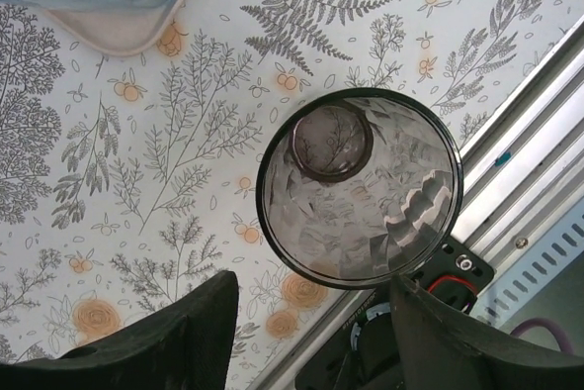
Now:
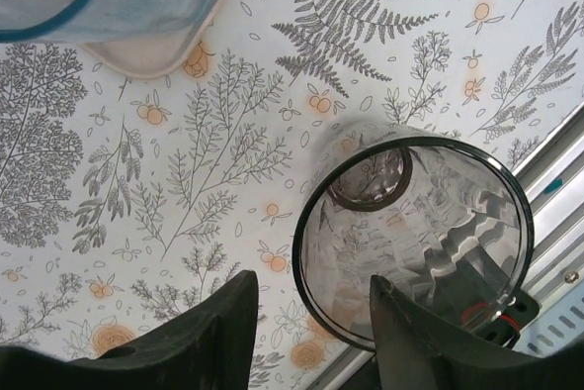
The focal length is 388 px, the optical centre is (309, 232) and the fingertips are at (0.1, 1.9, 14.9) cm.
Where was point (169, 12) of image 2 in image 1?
out of view
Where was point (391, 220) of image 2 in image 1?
[356, 190]
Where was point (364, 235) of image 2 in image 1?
[330, 204]
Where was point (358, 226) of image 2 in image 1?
[325, 196]
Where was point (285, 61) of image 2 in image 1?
[253, 41]
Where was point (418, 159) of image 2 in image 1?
[378, 133]
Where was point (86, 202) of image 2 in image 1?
[65, 177]
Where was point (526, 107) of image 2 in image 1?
[474, 84]
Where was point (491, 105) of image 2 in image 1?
[443, 83]
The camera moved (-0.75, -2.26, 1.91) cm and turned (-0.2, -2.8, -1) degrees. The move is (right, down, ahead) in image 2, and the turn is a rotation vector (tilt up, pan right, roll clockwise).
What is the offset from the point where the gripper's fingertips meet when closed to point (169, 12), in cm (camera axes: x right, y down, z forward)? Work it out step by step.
In image 1: out of view, so can't triangulate
Depth ~ 22.0 cm
Right of the camera = (x - centre x) * depth / focal length = (169 - 309) * 22.0 / 388 = -7.9 cm
Down from the camera = (y - centre y) * depth / focal length = (12 - 232) * 22.0 / 388 = -12.5 cm
Offset = (right, down, depth) - fingertips = (-7.9, -12.5, 22.0) - (0.1, 1.9, 14.9) = (-8.0, -14.4, 7.1) cm
If I closed now, would that point be between the fingertips? no
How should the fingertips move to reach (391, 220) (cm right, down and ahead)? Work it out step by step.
In image 1: (356, 190)
Lens distortion: small
Without the rotation = (356, 190) rotated by (0.2, 2.8, 1) degrees = (376, 189)
Parallax in y = 189 - 220 = -31 px
Pixels from centre = 189 - 232 = -43 px
Depth = (focal length * move down - pixels from centre * move ahead) / parallax = (388 * (-2.26) - (-43) * 1.91) / (-31) = (-876.88 - (-82.13)) / (-31) = -794.75 / (-31) = 25.6 cm
Right of the camera = (x - centre x) * depth / focal length = (391 - 309) * 25.6 / 388 = 5.4 cm
Down from the camera = (y - centre y) * depth / focal length = (220 - 232) * 25.6 / 388 = -0.8 cm
Offset = (right, down, depth) - fingertips = (5.4, -0.8, 25.6) - (0.1, 1.9, 14.9) = (5.3, -2.7, 10.7) cm
If I closed now, would that point be between the fingertips? no
